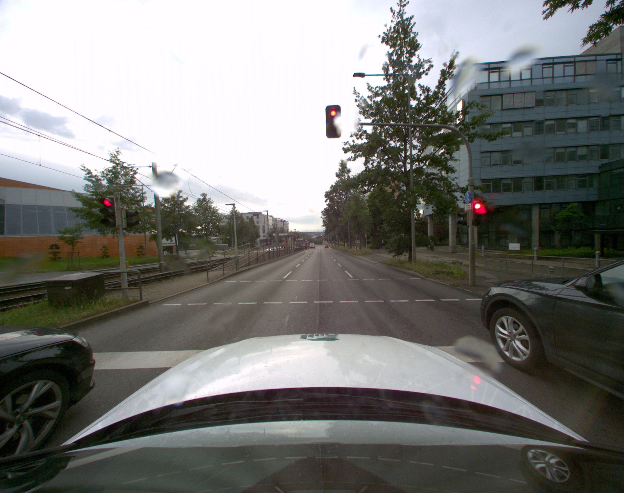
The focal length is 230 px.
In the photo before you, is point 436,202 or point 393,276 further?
point 436,202

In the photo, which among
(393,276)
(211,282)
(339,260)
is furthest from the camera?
(339,260)

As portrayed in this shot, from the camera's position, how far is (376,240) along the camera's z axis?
4980 centimetres

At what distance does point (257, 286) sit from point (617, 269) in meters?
8.82

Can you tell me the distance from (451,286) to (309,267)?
10.1 metres

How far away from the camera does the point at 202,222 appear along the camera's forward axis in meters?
54.9

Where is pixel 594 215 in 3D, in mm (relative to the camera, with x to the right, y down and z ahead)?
(34669, -3637, 29110)

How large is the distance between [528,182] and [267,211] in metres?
31.8

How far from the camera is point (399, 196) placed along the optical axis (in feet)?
51.2

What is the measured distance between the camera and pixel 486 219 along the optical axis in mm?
36754

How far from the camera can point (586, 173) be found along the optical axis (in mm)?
28610

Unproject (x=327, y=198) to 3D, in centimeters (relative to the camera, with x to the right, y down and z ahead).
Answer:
(219, -909, 4664)

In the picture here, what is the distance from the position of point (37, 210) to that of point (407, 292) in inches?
2432

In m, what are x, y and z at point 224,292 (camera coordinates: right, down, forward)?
(-3.19, 1.63, 8.10)

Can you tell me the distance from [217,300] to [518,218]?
37.1 meters

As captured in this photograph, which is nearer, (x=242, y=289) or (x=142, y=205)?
(x=242, y=289)

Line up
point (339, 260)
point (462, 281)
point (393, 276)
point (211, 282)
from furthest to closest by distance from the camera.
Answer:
1. point (339, 260)
2. point (393, 276)
3. point (211, 282)
4. point (462, 281)

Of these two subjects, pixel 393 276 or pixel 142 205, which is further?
pixel 142 205

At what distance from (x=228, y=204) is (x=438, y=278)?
40.0 feet

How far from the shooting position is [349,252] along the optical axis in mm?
38909

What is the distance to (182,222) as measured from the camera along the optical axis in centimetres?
4260

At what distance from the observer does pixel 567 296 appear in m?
2.28

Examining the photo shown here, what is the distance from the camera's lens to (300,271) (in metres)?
14.0
